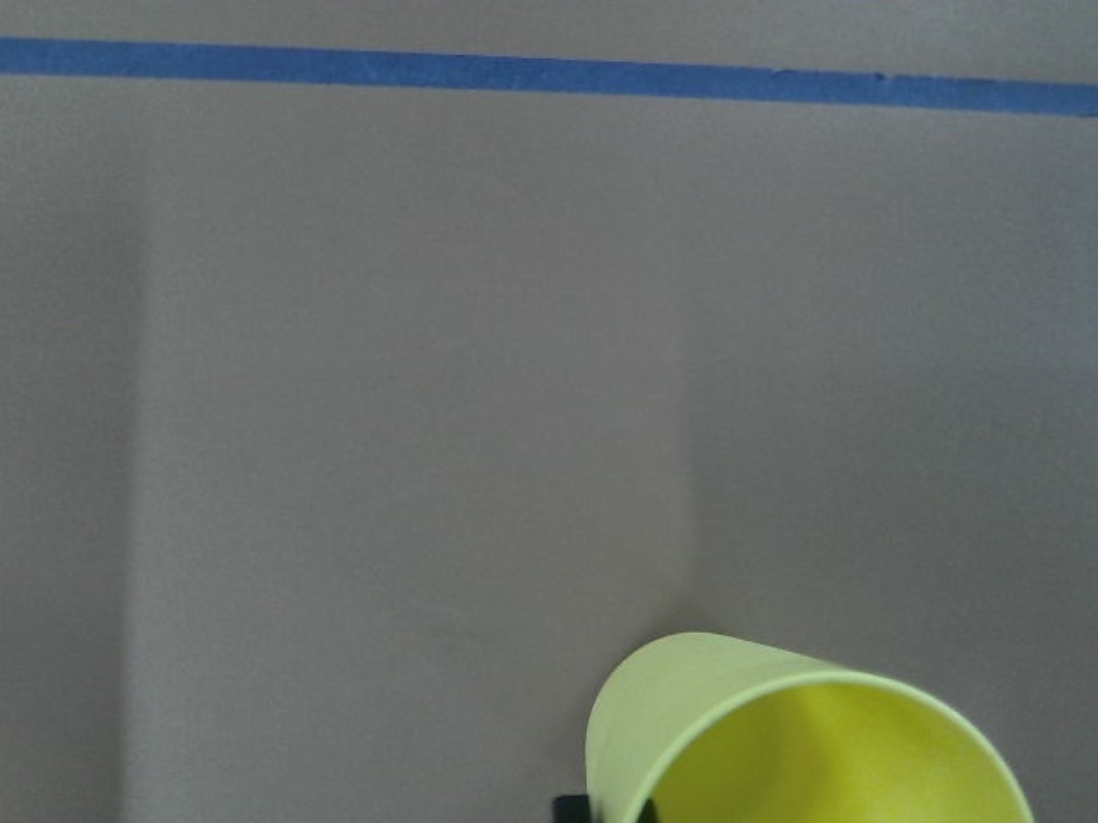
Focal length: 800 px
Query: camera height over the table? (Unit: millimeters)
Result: 214
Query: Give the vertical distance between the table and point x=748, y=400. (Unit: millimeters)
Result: 0
